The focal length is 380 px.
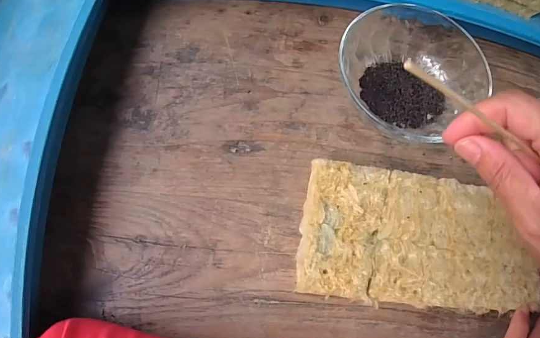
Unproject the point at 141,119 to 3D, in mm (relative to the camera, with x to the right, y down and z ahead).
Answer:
(-85, -35, 242)

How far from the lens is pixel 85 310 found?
209 mm

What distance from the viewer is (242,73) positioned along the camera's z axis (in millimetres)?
248

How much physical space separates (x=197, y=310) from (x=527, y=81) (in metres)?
0.292

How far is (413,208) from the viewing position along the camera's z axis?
0.657 ft

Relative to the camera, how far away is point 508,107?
0.137 m

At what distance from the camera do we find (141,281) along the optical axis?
0.213 m

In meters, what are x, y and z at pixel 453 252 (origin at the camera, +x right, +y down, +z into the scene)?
(0.103, 0.045, 0.193)

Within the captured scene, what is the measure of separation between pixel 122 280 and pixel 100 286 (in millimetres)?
17

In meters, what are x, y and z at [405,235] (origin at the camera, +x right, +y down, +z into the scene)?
(0.075, 0.036, 0.197)

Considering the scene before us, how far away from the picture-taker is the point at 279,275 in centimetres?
21.3

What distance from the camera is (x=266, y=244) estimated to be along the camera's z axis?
218 millimetres

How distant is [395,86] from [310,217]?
0.106 metres

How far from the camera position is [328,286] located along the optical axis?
0.190m

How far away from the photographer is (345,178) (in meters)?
0.207
